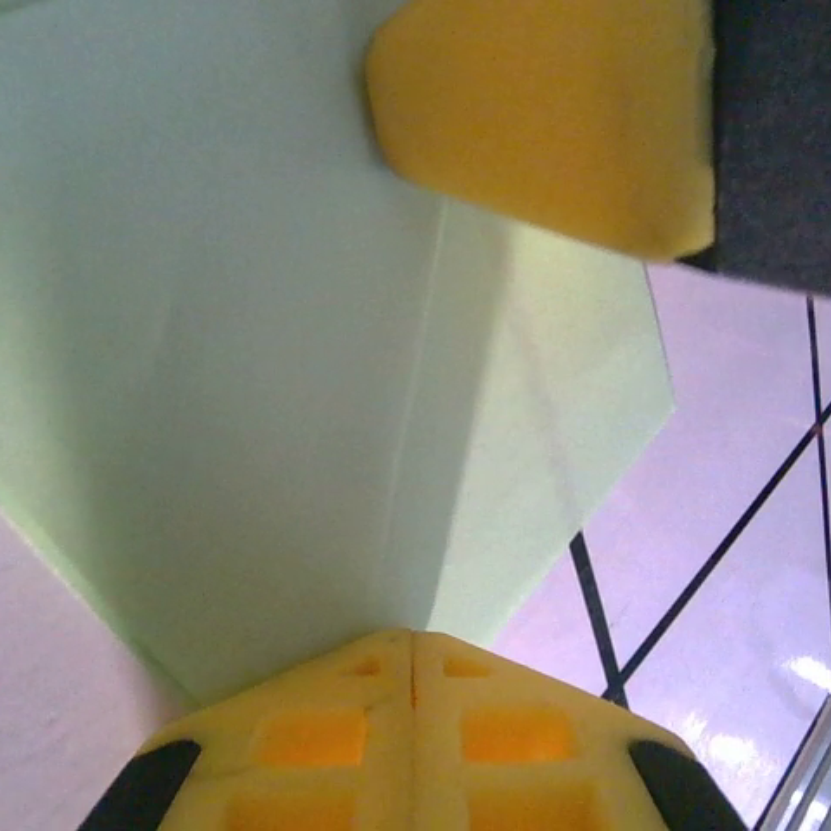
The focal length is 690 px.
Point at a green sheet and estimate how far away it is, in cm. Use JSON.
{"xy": [295, 402], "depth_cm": 7.9}
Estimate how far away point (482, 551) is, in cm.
10.4
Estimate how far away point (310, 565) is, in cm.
8.4
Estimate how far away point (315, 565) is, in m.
0.084
